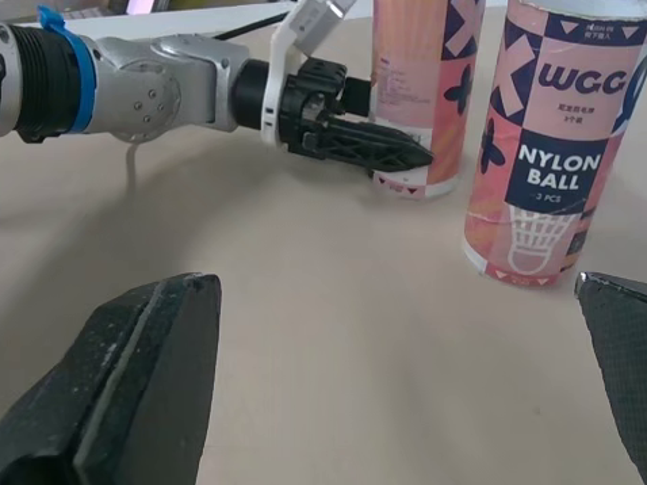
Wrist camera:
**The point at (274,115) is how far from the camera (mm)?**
336

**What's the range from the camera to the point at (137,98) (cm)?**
32.2

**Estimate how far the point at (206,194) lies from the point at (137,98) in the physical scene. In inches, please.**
2.8

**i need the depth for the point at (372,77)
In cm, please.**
32.5

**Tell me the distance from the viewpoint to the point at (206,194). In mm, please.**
348

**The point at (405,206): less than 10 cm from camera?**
no

